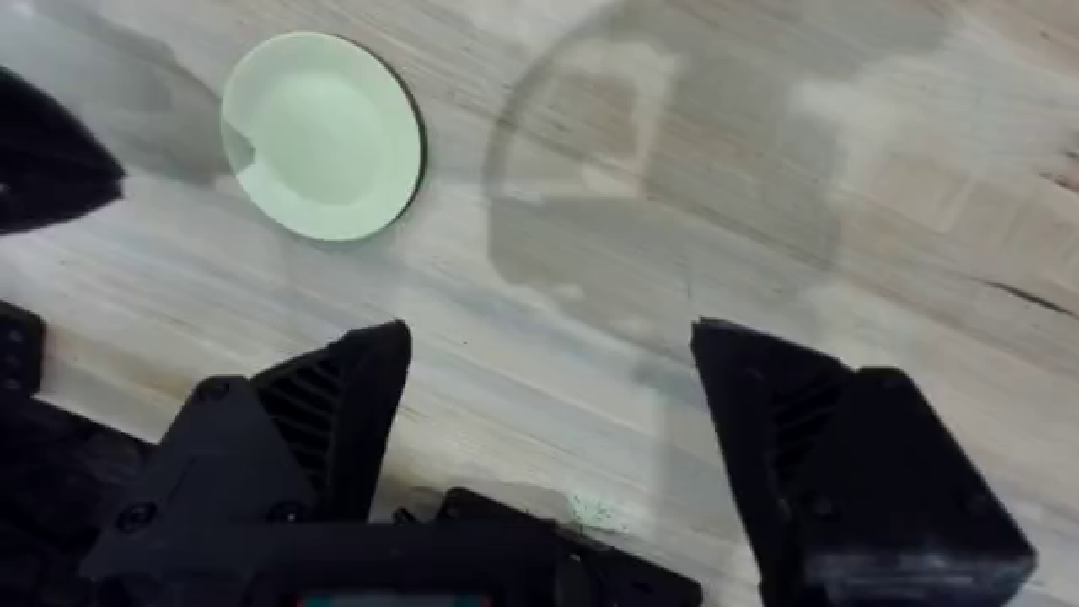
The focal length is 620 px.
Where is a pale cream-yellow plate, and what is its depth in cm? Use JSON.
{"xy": [321, 118], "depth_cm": 34.4}
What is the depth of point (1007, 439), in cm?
38.4
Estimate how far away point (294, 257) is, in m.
0.38
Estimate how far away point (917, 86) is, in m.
0.31
